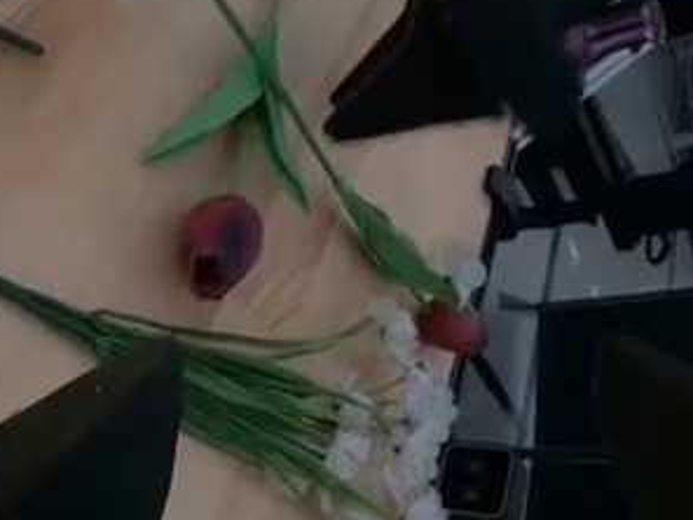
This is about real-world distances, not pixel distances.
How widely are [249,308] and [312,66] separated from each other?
0.479ft

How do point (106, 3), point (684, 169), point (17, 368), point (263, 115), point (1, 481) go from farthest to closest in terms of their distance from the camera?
point (684, 169), point (263, 115), point (106, 3), point (17, 368), point (1, 481)

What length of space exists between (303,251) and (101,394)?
0.990ft

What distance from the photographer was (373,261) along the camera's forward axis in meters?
0.439

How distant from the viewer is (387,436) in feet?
1.209

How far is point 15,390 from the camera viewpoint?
247mm

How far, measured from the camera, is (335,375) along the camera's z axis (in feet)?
1.228

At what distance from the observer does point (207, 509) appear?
0.312 m

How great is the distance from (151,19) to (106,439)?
27.4cm

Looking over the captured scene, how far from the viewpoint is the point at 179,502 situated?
11.82 inches

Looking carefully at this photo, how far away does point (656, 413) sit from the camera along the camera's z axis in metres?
0.091

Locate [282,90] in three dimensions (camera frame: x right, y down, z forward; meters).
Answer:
(-0.032, -0.083, 0.369)

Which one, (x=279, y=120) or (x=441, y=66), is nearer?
(x=441, y=66)

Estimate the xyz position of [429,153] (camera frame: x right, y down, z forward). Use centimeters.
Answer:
(5.6, -7.3, 51.7)

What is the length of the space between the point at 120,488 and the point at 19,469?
0.017 metres

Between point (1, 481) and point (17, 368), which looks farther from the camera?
point (17, 368)

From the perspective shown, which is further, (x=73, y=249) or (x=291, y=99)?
(x=291, y=99)

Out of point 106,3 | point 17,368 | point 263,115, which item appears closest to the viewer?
point 17,368

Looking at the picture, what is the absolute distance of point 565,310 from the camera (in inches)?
127.76

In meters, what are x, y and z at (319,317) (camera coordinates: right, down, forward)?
(-0.014, 0.029, 0.390)

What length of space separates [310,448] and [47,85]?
0.614ft

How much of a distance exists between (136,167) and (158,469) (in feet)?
0.737

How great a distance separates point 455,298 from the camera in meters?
0.445
